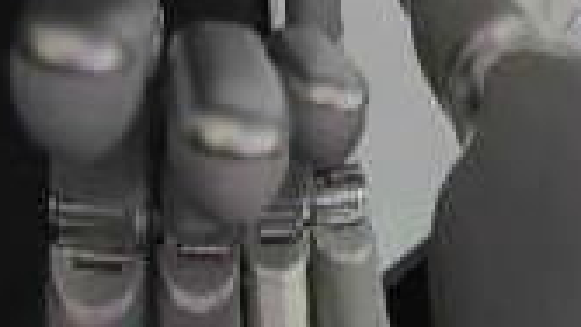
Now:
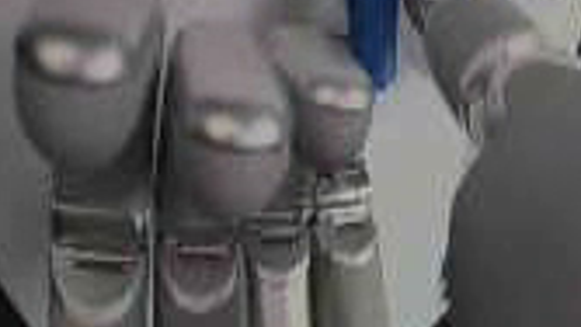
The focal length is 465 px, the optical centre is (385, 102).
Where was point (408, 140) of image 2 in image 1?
out of view
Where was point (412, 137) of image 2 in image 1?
out of view
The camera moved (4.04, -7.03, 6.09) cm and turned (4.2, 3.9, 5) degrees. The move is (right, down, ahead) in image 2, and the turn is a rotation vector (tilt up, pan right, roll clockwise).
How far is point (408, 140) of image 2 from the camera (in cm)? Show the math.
Match in image 1: out of view, so can't triangulate
Depth ≈ 21.1 cm
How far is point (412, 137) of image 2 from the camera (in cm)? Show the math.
Match in image 1: out of view, so can't triangulate
Depth ≈ 21.2 cm
